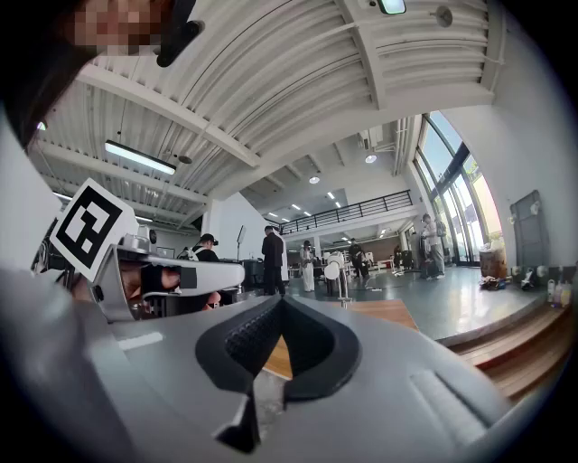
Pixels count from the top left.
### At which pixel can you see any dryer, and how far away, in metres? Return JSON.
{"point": null, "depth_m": null}

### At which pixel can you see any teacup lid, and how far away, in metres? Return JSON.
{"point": null, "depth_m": null}

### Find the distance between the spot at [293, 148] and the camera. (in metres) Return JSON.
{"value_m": 1.77}

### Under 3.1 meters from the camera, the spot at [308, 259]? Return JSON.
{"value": false}

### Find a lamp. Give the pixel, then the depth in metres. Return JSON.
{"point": [334, 270], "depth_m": 0.44}

